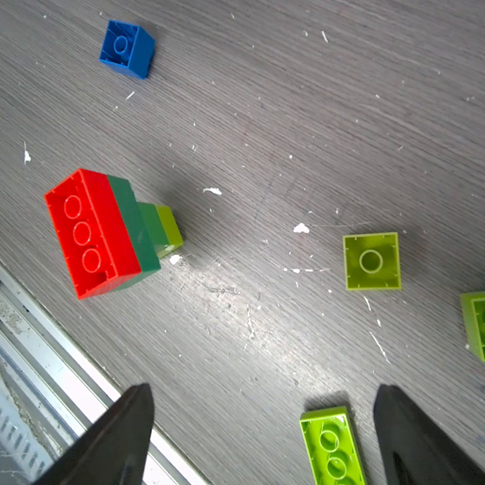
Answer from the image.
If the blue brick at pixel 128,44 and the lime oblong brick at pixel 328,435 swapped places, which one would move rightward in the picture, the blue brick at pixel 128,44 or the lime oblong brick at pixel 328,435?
the blue brick
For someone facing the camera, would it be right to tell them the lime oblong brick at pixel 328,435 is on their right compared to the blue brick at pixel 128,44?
no
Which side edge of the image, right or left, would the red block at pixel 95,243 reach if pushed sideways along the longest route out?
right
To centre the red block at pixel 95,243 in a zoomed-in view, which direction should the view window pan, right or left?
left
